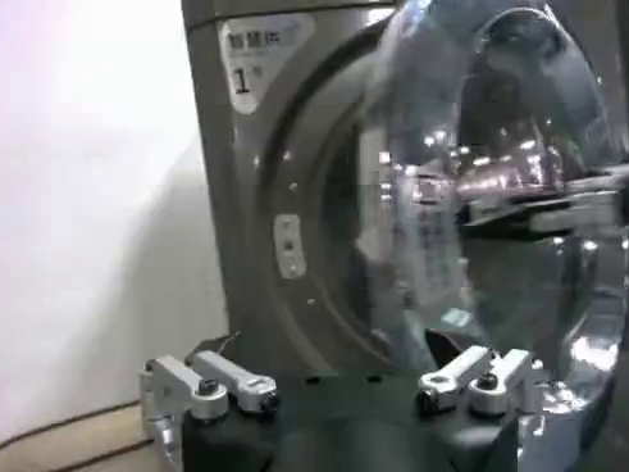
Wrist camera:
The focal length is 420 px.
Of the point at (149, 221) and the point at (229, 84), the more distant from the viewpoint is the point at (149, 221).
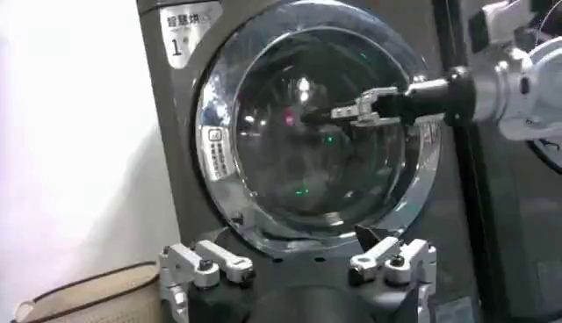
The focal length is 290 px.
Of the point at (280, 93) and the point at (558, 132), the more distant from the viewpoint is the point at (280, 93).
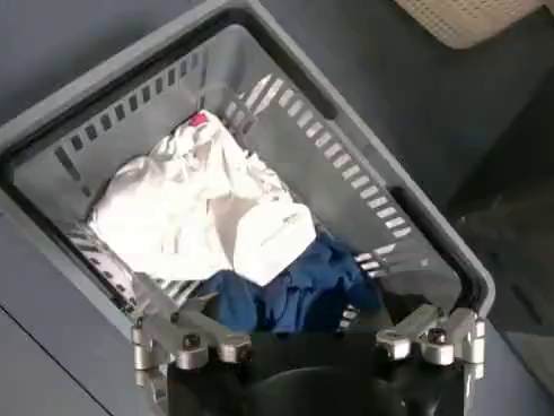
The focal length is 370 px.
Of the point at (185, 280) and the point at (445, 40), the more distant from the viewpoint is the point at (445, 40).
